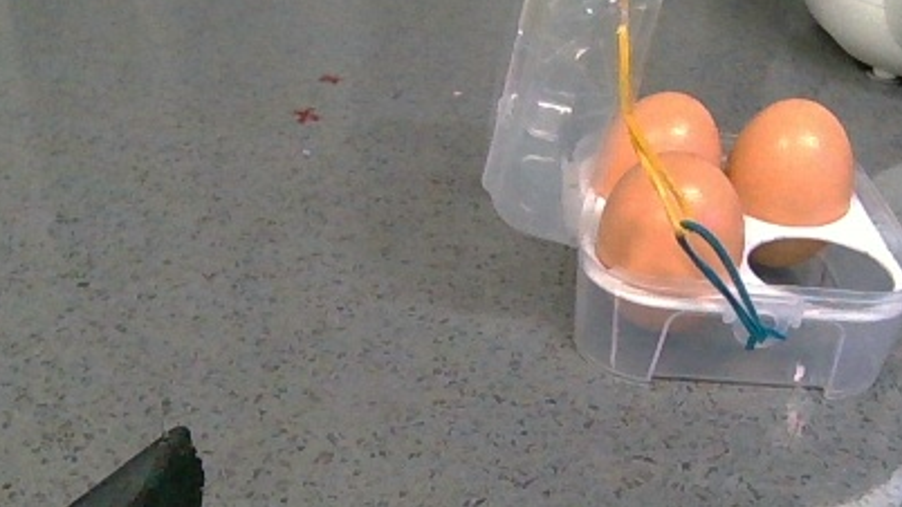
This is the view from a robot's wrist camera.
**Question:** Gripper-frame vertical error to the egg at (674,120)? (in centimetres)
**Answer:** Down by 3.1 centimetres.

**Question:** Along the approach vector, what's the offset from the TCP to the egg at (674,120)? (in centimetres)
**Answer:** 19.5 centimetres.

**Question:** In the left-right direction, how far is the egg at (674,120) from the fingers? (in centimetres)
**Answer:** Right by 5.2 centimetres.

